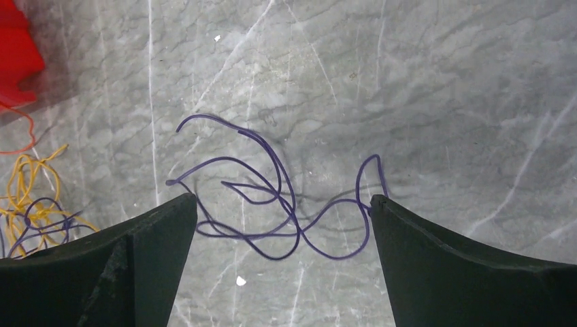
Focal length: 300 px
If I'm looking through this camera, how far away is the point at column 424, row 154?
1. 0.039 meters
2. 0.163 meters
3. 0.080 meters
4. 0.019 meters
2.
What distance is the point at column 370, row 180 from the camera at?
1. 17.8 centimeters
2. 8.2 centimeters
1.
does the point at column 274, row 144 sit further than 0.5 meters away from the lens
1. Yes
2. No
2.
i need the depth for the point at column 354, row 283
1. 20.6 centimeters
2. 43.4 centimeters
1.
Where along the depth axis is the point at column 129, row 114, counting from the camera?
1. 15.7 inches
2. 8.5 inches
2.
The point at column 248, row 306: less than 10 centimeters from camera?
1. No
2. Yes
1.
